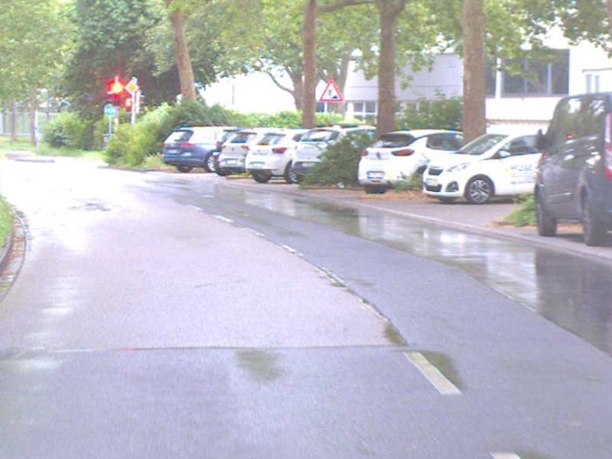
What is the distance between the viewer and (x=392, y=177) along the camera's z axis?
56642mm

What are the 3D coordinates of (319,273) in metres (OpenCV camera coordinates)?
(0.14, 0.47, 28.30)

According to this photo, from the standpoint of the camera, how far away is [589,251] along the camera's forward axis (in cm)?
3329

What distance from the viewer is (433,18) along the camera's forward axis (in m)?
79.6

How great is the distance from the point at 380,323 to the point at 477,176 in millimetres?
31368

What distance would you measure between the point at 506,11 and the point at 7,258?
43.1 meters

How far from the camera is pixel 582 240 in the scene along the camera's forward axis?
36.0 metres

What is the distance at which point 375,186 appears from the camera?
61634mm

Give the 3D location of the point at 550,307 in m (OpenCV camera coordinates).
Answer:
(2.11, 0.67, 22.90)

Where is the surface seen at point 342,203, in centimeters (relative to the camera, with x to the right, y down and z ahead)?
(86, -62, 6267)

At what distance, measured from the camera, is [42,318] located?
2252cm

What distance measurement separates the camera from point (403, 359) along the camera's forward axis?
717 inches

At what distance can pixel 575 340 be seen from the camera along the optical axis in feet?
64.2

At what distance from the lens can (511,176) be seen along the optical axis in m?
52.5
